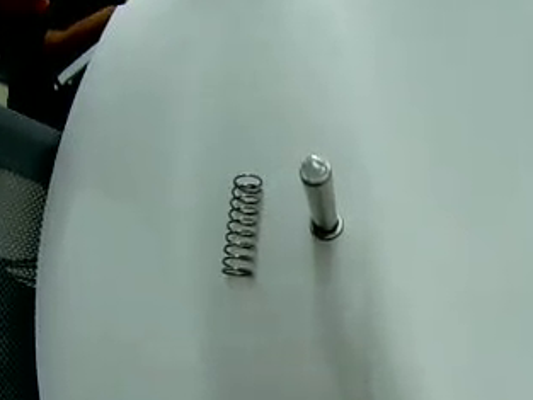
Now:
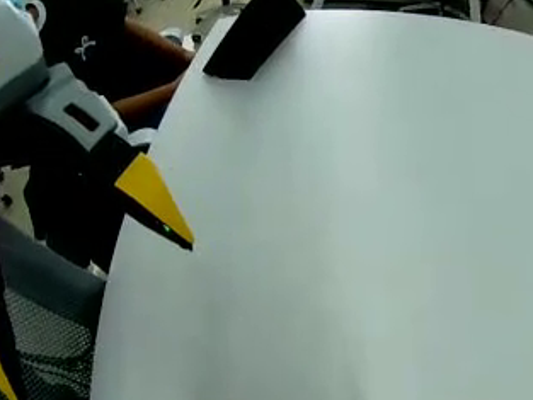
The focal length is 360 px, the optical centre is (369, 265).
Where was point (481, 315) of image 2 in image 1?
[469, 97]
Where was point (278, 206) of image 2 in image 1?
[238, 22]
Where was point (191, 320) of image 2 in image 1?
[141, 136]
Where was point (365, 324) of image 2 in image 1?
[331, 105]
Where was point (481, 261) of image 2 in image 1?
[464, 50]
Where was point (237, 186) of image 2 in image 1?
[197, 17]
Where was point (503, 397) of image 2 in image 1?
[507, 183]
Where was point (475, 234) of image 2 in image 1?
[456, 28]
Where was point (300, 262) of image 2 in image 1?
[259, 61]
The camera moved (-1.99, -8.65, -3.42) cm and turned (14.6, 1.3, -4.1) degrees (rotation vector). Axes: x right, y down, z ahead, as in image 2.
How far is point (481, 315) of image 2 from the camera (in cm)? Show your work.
Match in image 1: (469, 97)
Lens distortion: too large to triangulate
Depth ≈ 26.4 cm
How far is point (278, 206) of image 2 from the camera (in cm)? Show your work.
Match in image 1: (238, 22)
Lens distortion: too large to triangulate
Depth ≈ 29.5 cm
